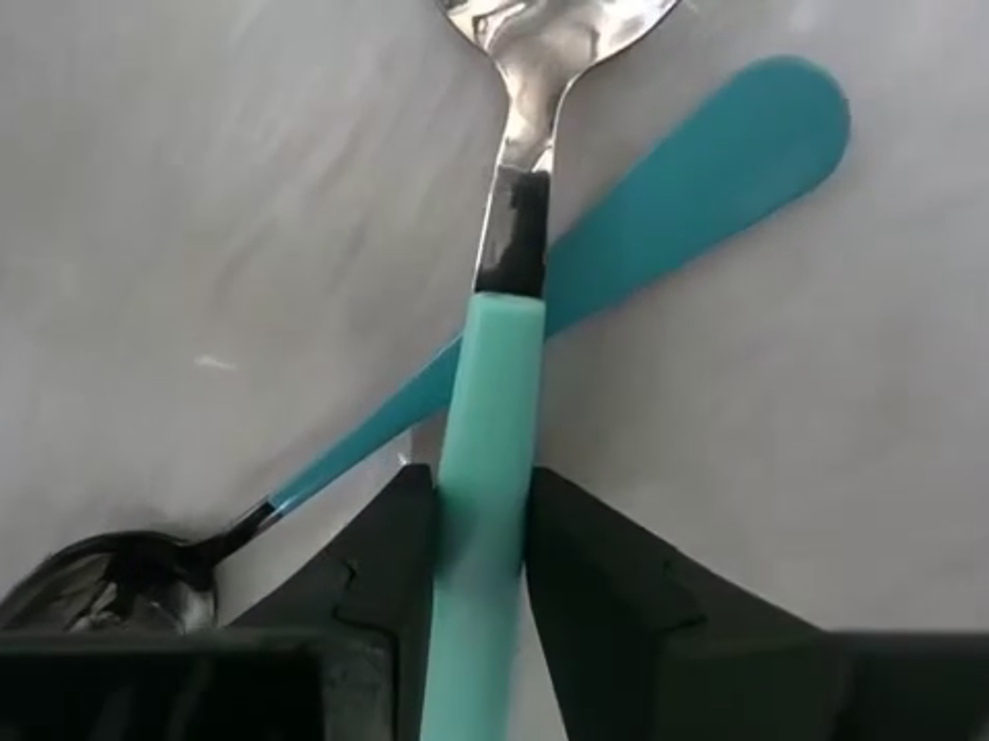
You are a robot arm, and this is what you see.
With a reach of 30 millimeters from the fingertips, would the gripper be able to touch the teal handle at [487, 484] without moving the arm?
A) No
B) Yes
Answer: B
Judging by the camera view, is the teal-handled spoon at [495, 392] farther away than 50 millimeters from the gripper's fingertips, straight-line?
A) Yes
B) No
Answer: B
